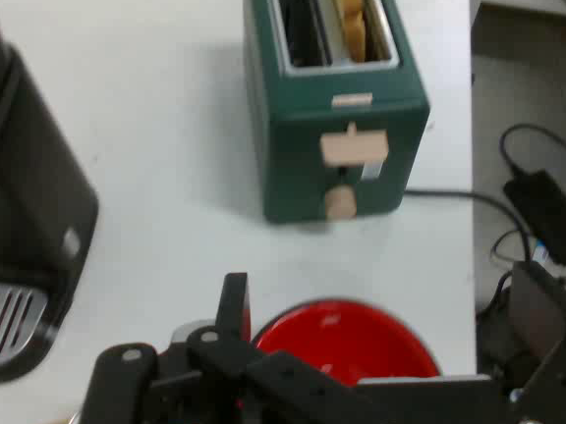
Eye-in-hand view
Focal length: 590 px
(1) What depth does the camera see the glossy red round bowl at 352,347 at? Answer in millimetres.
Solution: 493 mm
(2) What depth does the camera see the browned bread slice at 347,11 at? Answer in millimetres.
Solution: 465 mm
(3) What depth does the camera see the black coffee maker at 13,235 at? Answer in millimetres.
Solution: 453 mm
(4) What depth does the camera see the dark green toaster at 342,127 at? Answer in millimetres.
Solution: 457 mm
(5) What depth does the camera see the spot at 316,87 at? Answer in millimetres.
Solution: 457 mm
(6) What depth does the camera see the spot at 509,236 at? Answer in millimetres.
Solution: 1246 mm
